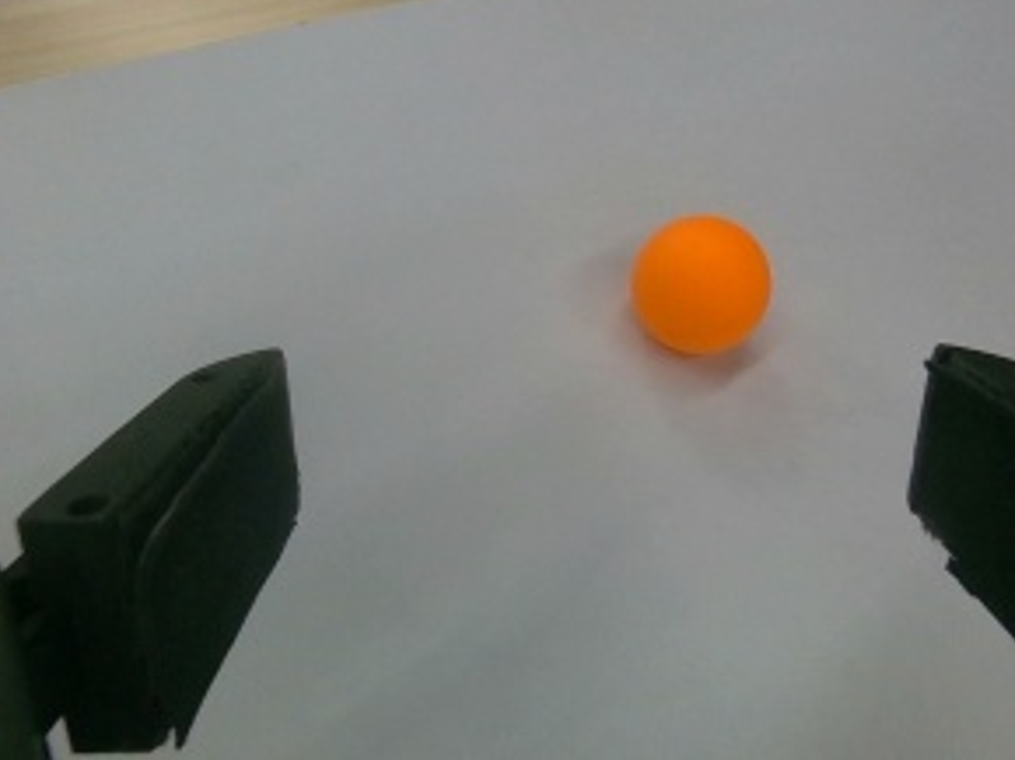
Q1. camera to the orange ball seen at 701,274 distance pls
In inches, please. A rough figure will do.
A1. 8 inches

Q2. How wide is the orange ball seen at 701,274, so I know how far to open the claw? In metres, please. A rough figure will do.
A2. 0.04 metres

